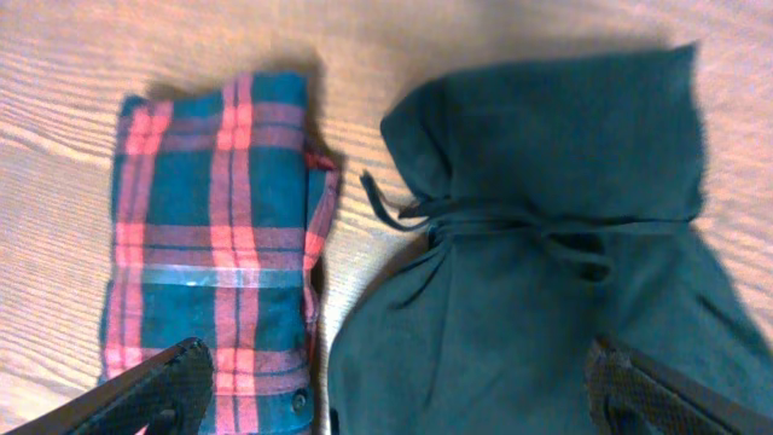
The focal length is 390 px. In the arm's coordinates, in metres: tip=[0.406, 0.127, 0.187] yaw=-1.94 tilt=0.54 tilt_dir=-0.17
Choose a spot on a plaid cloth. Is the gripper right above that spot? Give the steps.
Plaid cloth: pixel (226, 183)
Spot straight below the gripper: (415, 288)
Error right in the image ≈ -0.121 m
Error up in the image ≈ 0.066 m
Image right, in the arm's axes = (cos(yaw), sin(yaw)) = (cos(-1.94), sin(-1.94)) = (-0.361, -0.933)
Image up, in the arm's axes = (-sin(yaw), cos(yaw)) = (0.933, -0.361)
Move = error right × image right + error up × image up = -0.121 × (-0.361, -0.933) + 0.066 × (0.933, -0.361) = (0.105, 0.089) m
Goal = tip + move = (0.406, 0.127) + (0.105, 0.089) = (0.511, 0.216) m
Length of the move = √(0.105² + 0.089²) = 0.138 m
Lined up (within 0.02 m)? 0.138 ≥ 0.02, so no
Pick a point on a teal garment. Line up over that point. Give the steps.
Teal garment: pixel (546, 150)
Spot straight below the gripper: (415, 288)
Error right in the image ≈ 0.081 m
Error up in the image ≈ 0.086 m
Image right, in the arm's axes = (cos(yaw), sin(yaw)) = (cos(-1.94), sin(-1.94)) = (-0.361, -0.933)
Image up, in the arm's axes = (-sin(yaw), cos(yaw)) = (0.933, -0.361)
Move = error right × image right + error up × image up = 0.081 × (-0.361, -0.933) + 0.086 × (0.933, -0.361) = (0.051, -0.107) m
Goal = tip + move = (0.406, 0.127) + (0.051, -0.107) = (0.457, 0.020) m
Length of the move = √(0.051² + (-0.107)²) = 0.119 m
Already lined up (within 0.02 m)? 0.119 ≥ 0.02, so no
